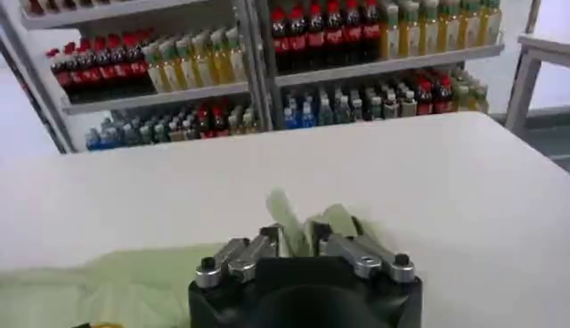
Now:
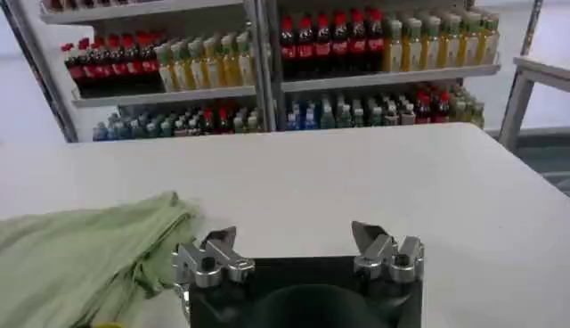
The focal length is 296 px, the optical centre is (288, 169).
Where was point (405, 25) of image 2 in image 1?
[402, 8]
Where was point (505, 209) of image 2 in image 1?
[527, 209]
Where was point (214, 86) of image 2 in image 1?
[206, 85]
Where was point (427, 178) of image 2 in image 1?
[436, 177]
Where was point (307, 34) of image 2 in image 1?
[299, 24]
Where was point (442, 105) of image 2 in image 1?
[443, 91]
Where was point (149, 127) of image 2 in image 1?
[142, 130]
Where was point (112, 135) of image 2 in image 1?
[106, 140]
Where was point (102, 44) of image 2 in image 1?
[89, 47]
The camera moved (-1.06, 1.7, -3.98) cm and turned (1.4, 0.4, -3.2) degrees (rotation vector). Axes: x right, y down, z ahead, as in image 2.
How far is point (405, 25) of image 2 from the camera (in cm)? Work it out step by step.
Match in image 1: (402, 8)
Lens distortion: small
Without the rotation = (402, 8) rotated by (-1.4, -0.4, 3.2) degrees = (407, 24)
Shift in x = 407 - 405 = 2 px, too small to triangulate
Estimated depth ≈ 116.2 cm
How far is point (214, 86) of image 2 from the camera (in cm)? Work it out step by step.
Match in image 1: (206, 85)
Lens distortion: small
Without the rotation = (206, 85) rotated by (-1.4, -0.4, 3.2) degrees = (209, 88)
Shift in x = 209 - 214 = -5 px, too small to triangulate
Estimated depth ≈ 130.6 cm
